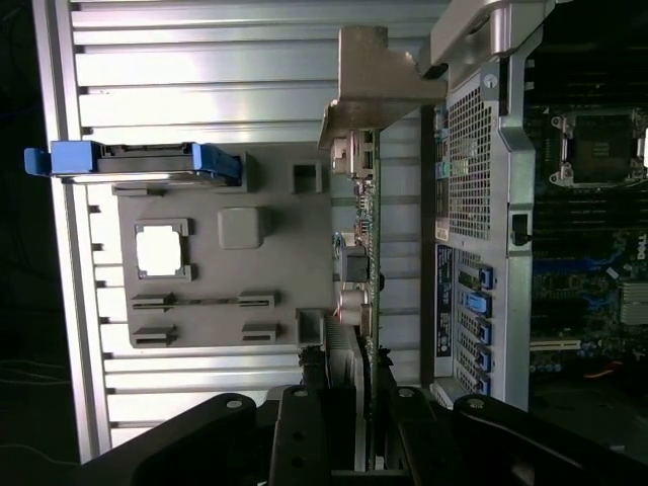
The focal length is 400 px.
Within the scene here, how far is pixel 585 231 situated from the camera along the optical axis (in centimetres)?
40.2

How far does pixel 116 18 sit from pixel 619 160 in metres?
0.522

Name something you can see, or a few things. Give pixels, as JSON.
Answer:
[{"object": "gpu", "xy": [366, 263]}]

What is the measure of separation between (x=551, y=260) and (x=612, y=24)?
21.4cm

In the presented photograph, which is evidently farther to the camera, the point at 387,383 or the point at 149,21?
the point at 149,21

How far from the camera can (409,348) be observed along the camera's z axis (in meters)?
0.432

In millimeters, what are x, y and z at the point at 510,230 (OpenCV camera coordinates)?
(120, -11, 252)

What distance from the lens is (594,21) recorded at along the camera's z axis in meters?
0.323

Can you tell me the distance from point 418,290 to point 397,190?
10.8cm

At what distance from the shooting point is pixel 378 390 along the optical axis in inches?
4.62

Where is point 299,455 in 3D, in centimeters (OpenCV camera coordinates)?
(-0.5, 4.1, 7.8)

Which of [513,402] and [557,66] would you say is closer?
[513,402]

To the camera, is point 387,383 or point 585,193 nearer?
point 387,383

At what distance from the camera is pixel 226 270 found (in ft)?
1.366

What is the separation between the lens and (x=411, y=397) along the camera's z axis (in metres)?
0.109

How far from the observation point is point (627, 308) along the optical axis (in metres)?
0.410

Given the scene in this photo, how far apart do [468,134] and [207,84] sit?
10.24 inches

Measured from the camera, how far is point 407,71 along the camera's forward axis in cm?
9.3
